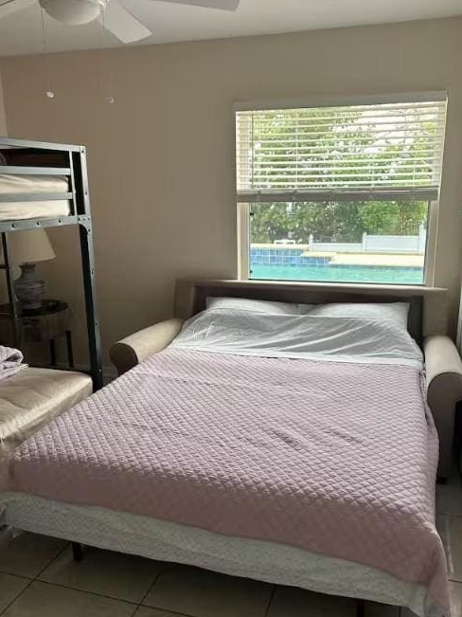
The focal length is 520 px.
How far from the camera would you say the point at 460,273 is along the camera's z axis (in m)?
3.20

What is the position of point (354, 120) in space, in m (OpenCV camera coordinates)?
(0.77, -1.17, 3.24)

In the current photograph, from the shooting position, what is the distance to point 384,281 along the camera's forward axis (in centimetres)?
346

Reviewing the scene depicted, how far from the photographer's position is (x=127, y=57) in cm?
355

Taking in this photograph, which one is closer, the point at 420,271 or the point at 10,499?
the point at 10,499

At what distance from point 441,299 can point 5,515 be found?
8.54ft

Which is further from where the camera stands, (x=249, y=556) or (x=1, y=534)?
(x=1, y=534)

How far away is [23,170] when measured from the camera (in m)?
2.42

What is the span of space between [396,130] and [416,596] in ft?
8.47

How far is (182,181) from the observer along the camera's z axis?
3.63m

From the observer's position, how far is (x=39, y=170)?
255 cm

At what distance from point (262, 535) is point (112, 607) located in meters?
0.67

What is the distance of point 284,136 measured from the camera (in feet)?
11.1

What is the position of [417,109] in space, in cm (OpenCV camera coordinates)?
(112, -120, 312)

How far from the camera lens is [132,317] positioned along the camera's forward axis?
3.96 m

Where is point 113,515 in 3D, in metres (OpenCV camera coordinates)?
(-0.43, 0.75, 1.88)

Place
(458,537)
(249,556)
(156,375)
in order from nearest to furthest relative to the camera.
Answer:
(249,556), (458,537), (156,375)

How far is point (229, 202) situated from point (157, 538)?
2.33 meters

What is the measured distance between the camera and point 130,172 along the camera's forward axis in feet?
12.2

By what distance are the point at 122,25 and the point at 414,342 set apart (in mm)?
2251

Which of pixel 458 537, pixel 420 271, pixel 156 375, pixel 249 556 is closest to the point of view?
pixel 249 556

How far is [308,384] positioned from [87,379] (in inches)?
48.2

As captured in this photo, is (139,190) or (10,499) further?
(139,190)
